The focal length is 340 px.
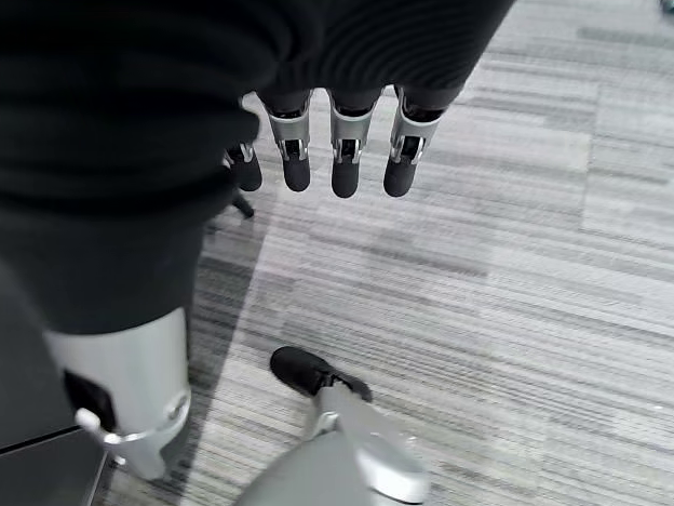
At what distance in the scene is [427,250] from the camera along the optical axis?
61.2 cm

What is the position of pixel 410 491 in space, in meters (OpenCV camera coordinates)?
(0.065, 0.211, 0.297)

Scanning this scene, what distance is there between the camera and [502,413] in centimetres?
53.4

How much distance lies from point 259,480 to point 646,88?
866mm

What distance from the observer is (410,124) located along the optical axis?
0.152 m

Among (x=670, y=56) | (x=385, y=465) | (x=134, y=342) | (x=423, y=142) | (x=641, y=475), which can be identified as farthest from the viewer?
(x=670, y=56)

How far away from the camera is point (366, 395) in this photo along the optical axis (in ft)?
1.822

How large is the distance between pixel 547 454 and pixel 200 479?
0.555 meters

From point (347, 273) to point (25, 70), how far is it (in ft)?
1.902

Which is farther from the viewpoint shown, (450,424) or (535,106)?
(535,106)

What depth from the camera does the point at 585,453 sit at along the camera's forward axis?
51.1cm

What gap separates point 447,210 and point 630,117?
358 millimetres

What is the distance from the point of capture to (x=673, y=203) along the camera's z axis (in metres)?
0.590

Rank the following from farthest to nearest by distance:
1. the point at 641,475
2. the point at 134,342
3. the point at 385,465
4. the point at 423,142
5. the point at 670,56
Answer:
the point at 670,56
the point at 641,475
the point at 385,465
the point at 423,142
the point at 134,342

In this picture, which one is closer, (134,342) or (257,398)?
(134,342)

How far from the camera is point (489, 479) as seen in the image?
51.3cm

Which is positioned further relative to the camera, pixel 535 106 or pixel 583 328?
pixel 535 106

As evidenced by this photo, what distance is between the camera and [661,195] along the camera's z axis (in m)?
0.596

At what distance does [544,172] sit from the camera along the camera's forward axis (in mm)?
626

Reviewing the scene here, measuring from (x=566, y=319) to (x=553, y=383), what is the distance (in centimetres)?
10.3

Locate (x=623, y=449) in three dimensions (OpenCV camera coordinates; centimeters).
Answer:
(42.2, 28.9, 50.7)

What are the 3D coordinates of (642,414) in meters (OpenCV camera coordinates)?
(0.454, 0.241, 0.516)

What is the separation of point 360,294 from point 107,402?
0.544 m
